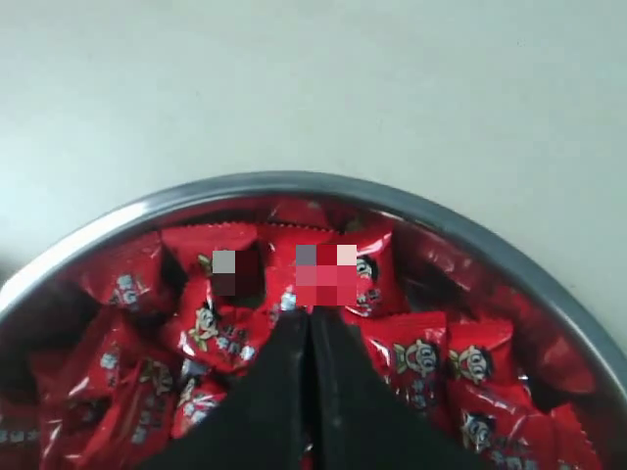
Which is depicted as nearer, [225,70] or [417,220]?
[417,220]

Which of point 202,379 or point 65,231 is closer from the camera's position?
point 202,379

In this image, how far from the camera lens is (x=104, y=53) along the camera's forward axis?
0.212 m

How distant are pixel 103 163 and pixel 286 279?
9.6 cm

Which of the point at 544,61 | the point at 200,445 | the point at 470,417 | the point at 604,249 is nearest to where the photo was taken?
the point at 200,445

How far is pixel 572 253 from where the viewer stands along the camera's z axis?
185 mm

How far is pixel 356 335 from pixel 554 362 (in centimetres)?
6.1

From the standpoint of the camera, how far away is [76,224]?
7.50 inches

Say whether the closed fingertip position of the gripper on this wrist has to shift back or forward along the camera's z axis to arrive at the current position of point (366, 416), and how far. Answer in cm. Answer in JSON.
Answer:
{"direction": "back", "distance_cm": 4.8}

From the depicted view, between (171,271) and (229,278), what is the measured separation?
0.78 inches

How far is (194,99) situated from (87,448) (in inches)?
5.26

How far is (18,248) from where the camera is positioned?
7.42 inches

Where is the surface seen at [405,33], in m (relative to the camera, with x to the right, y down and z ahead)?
(0.040, -0.078, 0.211)

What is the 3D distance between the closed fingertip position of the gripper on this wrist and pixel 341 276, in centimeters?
3.8

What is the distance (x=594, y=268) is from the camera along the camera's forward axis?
0.183 metres

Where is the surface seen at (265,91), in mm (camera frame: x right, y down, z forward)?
(-20, -52, 205)

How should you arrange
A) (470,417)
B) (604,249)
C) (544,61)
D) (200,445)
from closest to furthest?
(200,445), (470,417), (604,249), (544,61)

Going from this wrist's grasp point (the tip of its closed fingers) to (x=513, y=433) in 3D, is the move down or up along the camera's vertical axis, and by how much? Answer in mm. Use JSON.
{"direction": "down", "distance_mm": 31}

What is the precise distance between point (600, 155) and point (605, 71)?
0.039m

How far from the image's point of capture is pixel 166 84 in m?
0.207

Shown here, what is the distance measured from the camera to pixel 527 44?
21.0 cm

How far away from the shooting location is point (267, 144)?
198 millimetres

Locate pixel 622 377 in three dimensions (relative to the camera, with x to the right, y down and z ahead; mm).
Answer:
(86, 45, 134)

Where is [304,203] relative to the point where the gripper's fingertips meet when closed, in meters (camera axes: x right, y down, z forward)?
(-0.002, -0.035, 0.035)

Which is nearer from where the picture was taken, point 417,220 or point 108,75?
point 417,220

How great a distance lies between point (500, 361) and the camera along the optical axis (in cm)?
15.1

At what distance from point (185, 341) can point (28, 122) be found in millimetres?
119
